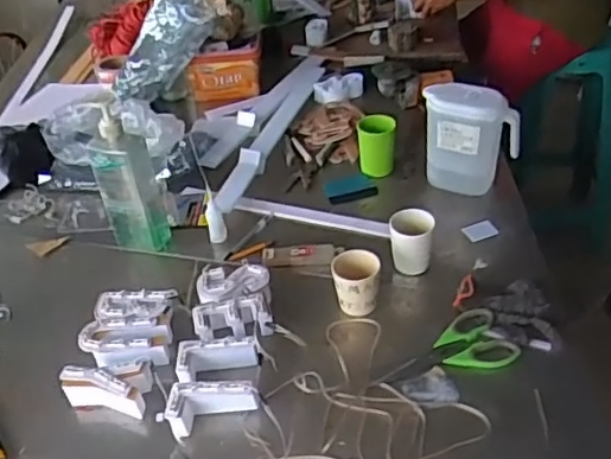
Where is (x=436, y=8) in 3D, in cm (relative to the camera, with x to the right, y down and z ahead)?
(40.5, -67.8, 208.9)

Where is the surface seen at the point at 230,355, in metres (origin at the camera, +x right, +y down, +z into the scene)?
(-0.108, 0.184, 0.971)

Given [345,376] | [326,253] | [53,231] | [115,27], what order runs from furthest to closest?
1. [115,27]
2. [53,231]
3. [326,253]
4. [345,376]

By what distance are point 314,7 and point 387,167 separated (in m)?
1.035

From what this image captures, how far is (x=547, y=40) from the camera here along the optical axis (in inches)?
85.76

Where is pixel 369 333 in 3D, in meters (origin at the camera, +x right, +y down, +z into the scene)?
(0.099, 0.161, 1.015)

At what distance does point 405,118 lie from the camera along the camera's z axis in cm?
162.3

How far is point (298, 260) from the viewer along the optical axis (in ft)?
3.849

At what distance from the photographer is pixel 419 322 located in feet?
3.685

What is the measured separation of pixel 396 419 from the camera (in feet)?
2.895

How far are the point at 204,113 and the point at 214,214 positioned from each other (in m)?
0.508

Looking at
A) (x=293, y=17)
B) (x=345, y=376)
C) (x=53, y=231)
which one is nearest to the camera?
(x=345, y=376)

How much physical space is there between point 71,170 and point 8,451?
2.255ft

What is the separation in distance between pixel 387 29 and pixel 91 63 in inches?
32.73

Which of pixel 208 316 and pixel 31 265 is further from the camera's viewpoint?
pixel 31 265

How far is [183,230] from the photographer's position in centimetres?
127.2

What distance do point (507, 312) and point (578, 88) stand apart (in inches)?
58.90

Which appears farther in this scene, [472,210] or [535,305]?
[472,210]

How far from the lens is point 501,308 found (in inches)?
39.96

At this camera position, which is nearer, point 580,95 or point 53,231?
point 53,231

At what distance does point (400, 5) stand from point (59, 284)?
4.679ft

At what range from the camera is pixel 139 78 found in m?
1.612

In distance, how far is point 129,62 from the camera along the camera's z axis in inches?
62.89
